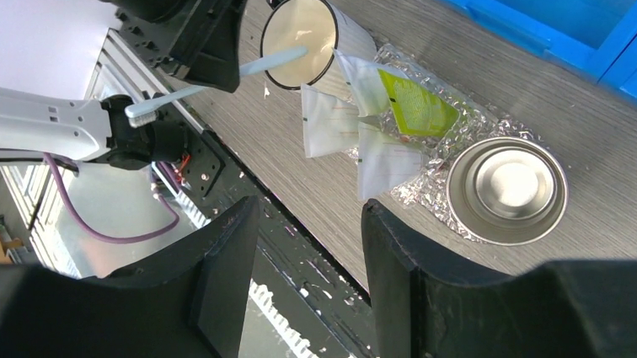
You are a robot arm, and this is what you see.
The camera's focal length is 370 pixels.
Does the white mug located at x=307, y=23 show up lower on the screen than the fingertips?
No.
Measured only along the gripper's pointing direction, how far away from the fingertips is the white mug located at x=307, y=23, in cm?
About 24.1 centimeters.
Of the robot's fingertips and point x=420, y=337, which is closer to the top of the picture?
The robot's fingertips.
